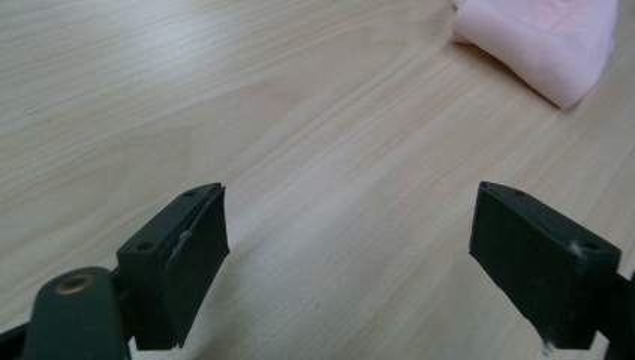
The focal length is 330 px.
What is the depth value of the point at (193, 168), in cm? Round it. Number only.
14
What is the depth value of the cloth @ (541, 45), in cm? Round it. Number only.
17
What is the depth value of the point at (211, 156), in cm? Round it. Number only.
14
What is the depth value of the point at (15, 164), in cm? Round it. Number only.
13
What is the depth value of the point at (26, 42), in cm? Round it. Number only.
16
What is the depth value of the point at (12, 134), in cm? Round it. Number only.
13
